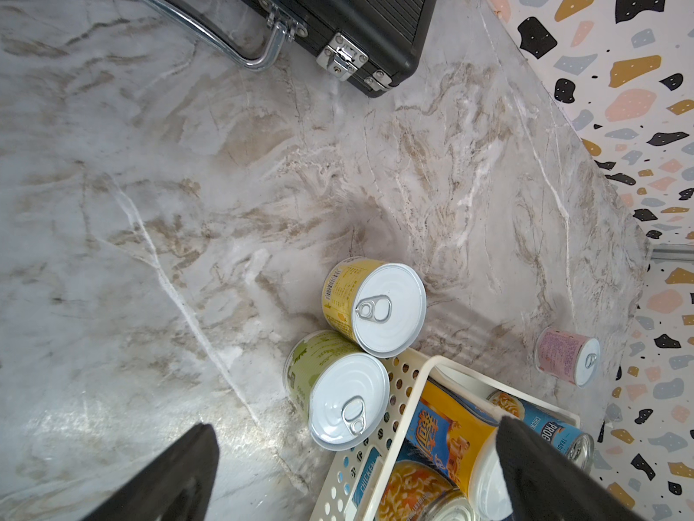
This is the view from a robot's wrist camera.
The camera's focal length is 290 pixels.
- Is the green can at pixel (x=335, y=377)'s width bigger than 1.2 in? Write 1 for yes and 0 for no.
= 1
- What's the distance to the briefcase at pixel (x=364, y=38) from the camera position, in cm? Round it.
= 21
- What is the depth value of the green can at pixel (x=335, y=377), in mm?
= 223
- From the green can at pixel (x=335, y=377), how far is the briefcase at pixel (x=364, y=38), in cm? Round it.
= 23
